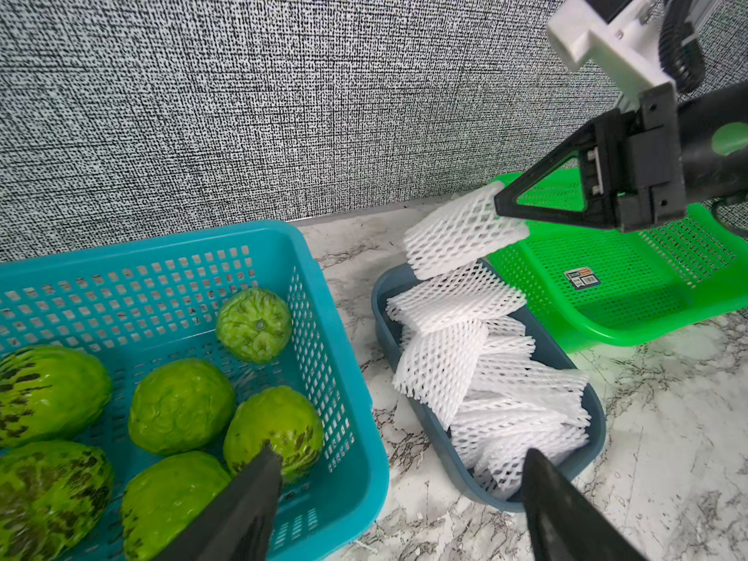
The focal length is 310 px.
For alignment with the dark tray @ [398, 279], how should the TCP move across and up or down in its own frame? right 0.5 cm, down 6.7 cm
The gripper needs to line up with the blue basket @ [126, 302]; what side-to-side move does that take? left 24.2 cm
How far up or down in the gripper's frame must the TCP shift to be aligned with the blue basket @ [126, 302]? down 5.3 cm
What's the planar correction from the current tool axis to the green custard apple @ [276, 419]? left 8.6 cm, down 9.8 cm
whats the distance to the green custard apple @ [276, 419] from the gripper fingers roughly 16.5 cm
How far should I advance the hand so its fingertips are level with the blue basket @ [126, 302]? roughly 18.4 cm
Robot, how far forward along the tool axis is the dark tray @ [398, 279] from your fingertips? roughly 25.8 cm
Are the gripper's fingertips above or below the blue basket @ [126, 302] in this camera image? below
